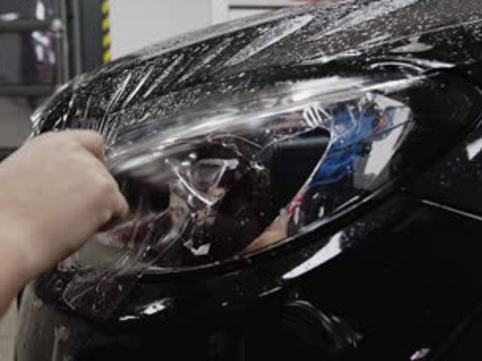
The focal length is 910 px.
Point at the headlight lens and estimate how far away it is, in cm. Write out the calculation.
Location: (255, 168)
Edge pixels: (62, 263), (463, 95)
Size in the image = sqrt((463 - 62)^2 + (263 - 95)^2) = 435 px
Real size: about 55.0 cm
Depth = focal length * real size / size in the image = 910 * 55.0 / 435 = 115.1 cm
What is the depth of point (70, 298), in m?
1.19
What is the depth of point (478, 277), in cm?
109.4
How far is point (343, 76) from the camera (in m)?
1.16
